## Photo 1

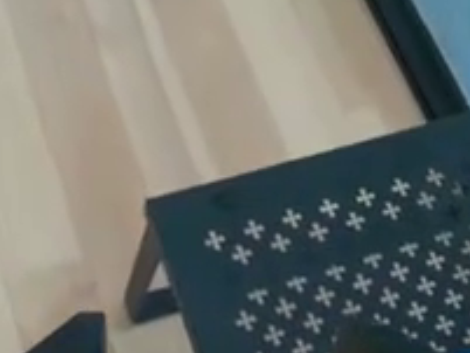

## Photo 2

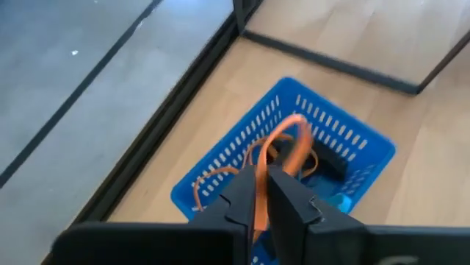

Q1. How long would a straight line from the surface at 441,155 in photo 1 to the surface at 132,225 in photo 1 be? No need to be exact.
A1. 19 cm

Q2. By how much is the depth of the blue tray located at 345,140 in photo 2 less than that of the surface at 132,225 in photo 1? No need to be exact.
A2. 23 cm

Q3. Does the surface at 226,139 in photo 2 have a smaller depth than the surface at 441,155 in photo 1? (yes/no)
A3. yes

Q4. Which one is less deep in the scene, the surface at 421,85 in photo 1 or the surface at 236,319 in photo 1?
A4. the surface at 236,319 in photo 1

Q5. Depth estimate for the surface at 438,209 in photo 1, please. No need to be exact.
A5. 31 cm

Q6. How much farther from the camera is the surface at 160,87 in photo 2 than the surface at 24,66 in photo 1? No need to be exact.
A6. 90 cm

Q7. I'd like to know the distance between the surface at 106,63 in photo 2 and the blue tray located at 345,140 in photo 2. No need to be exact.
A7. 169 cm

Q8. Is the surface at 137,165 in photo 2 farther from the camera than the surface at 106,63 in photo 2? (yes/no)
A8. no

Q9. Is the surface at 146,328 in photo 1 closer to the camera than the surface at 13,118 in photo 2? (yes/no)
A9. yes

